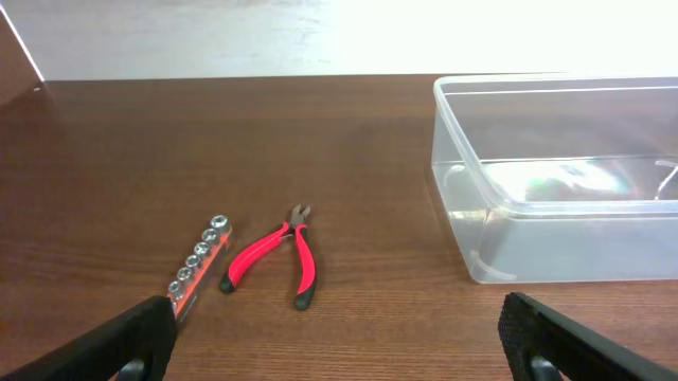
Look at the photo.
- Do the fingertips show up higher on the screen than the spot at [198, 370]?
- yes
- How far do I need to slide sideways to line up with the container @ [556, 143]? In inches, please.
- 9.4 inches right
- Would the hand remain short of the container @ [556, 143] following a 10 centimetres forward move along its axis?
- yes
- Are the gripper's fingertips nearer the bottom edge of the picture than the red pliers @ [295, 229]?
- yes
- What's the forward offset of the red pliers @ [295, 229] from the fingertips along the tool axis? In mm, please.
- about 197 millimetres
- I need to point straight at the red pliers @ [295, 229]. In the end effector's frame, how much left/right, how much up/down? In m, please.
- 0.041 metres left and 0.098 metres down
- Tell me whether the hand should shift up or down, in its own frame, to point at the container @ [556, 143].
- down
